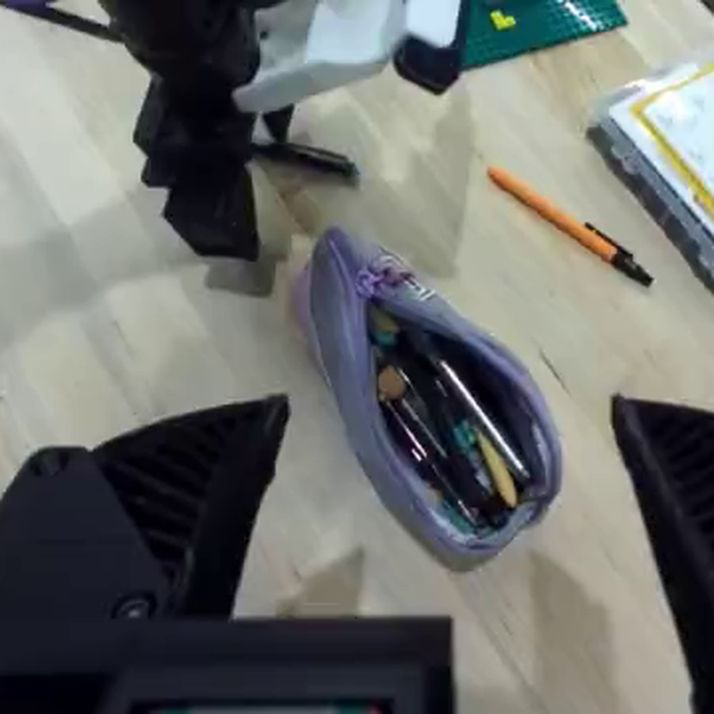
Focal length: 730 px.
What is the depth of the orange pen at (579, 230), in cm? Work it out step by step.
Physical size ≈ 14.4 cm
Opposite edges: (490, 166), (650, 280)
Size in the image = √((650 - 490)² + (280 - 166)²) = 196 px
Distance from the camera = focal length · physical size / size in the image = 730 · 14.4 / 196 = 53.6 cm
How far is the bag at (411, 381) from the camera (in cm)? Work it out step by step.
Physical size ≈ 20.5 cm
Opposite edges: (314, 256), (525, 526)
Size in the image = √((525 - 314)² + (526 - 256)²) = 343 px
Distance from the camera = focal length · physical size / size in the image = 730 · 20.5 / 343 = 43.6 cm
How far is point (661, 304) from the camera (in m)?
0.523
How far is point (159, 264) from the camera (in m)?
0.493
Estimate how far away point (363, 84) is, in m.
0.562
